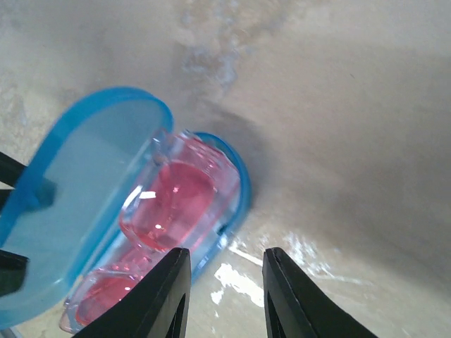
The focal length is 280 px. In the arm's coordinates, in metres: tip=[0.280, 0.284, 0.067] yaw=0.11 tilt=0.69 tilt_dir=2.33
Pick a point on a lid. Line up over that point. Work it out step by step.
Lid: pixel (60, 213)
Where the gripper would land: (275, 238)
Error right in the picture ≈ -0.093 m
Error up in the picture ≈ 0.014 m
Picture right, in the arm's axes = (cos(yaw), sin(yaw)) = (cos(0.11), sin(0.11)) = (0.994, 0.110)
Picture up, in the arm's axes = (-sin(yaw), cos(yaw)) = (-0.110, 0.994)
Move = error right · picture right + error up · picture up = -0.093 · (0.994, 0.110) + 0.014 · (-0.110, 0.994) = (-0.094, 0.004) m
Target = tip + move = (0.280, 0.284) + (-0.094, 0.004) = (0.186, 0.288) m
Length of the move = √((-0.094)² + 0.004²) = 0.094 m
Lined up to begin with (within 0.02 m)? 0.094 ≥ 0.02, so no
